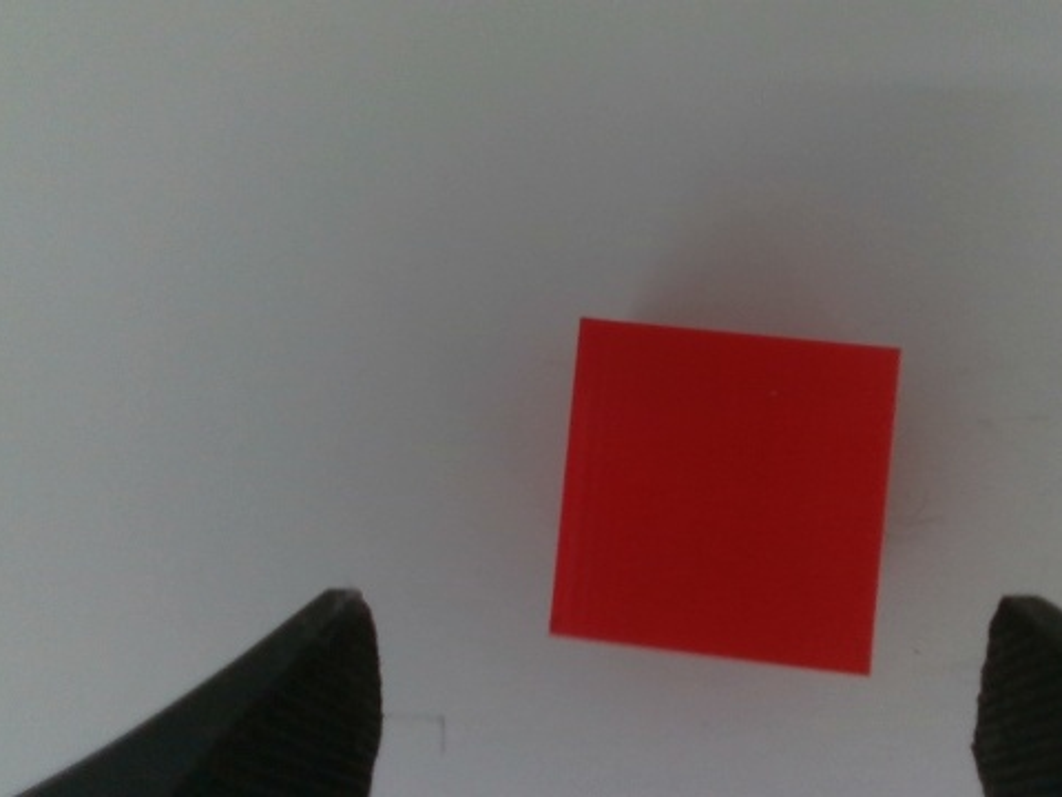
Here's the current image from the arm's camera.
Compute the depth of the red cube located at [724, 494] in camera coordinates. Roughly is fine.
Looking through the camera, the red cube located at [724, 494] is about 16 centimeters away.
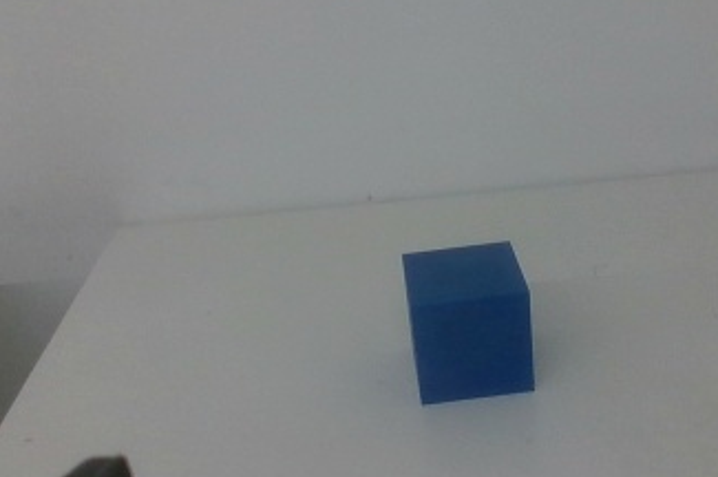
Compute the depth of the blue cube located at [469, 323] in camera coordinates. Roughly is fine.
Looking through the camera, the blue cube located at [469, 323] is about 42 centimeters away.
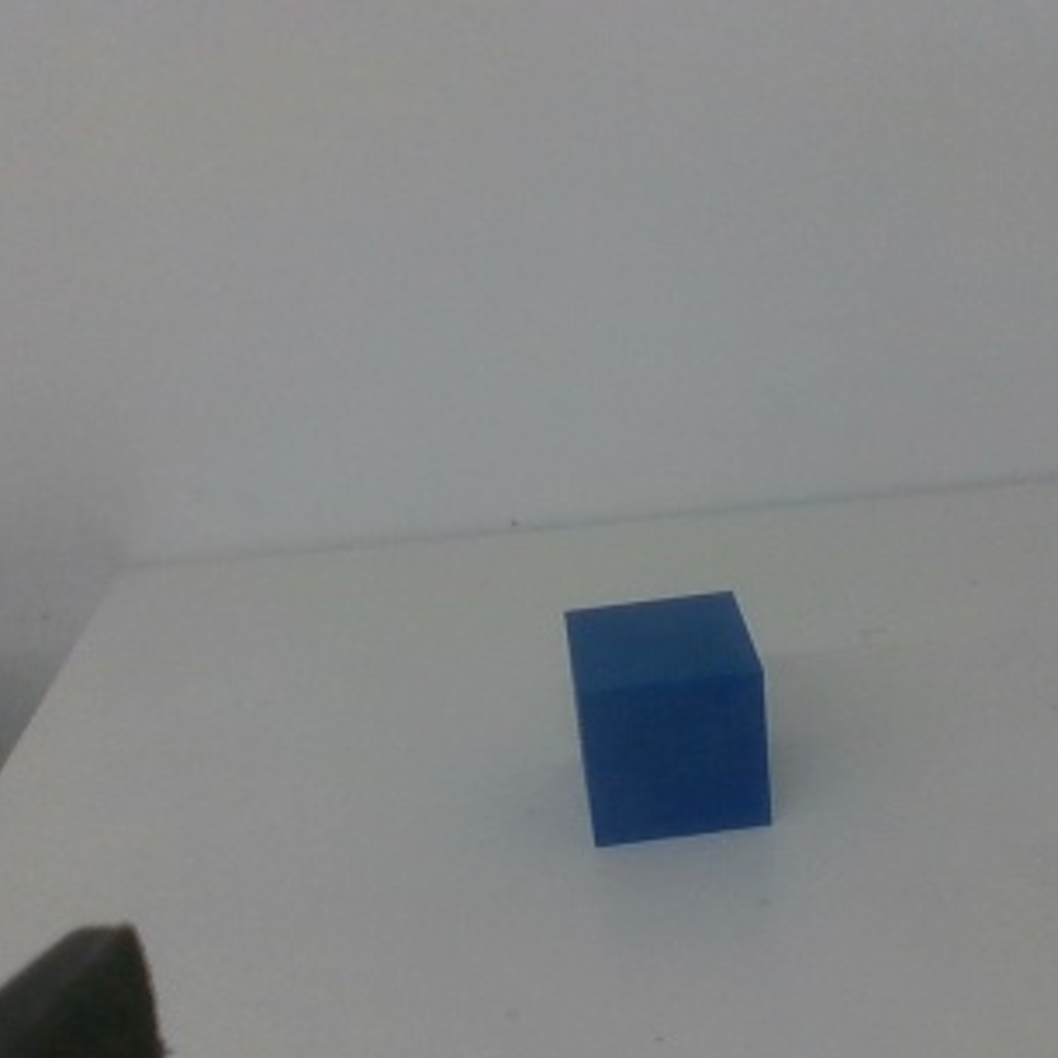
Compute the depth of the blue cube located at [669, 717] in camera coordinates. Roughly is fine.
Looking through the camera, the blue cube located at [669, 717] is about 42 centimeters away.
